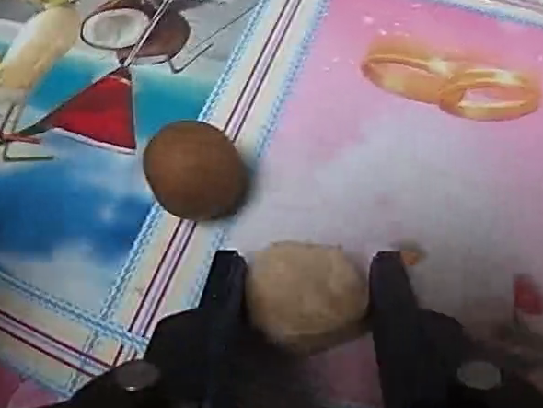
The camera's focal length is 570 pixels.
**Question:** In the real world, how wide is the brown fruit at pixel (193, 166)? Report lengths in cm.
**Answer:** 2.2 centimeters

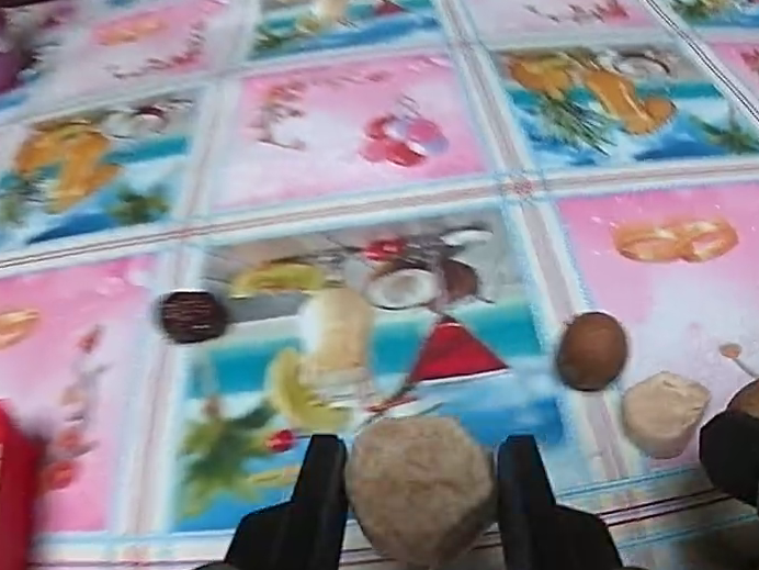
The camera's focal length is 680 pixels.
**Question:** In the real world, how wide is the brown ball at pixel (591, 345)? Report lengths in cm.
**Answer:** 2.1 centimeters

